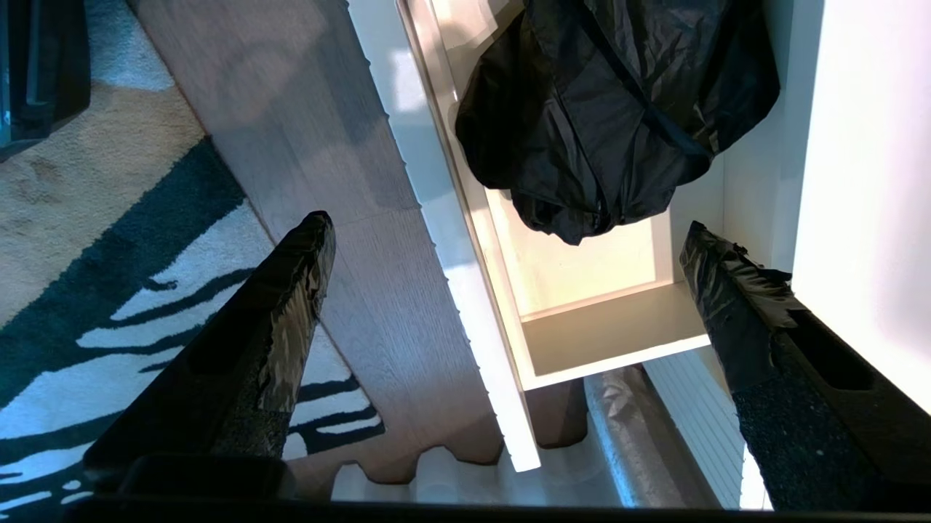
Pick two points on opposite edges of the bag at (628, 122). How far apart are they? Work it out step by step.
True size ~ 17.5 cm
Endpoints: (455, 122), (758, 122)
Size in the image = 758 - 455 = 303 px
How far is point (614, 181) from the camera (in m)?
0.26
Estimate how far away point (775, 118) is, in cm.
27.5
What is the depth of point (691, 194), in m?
0.36
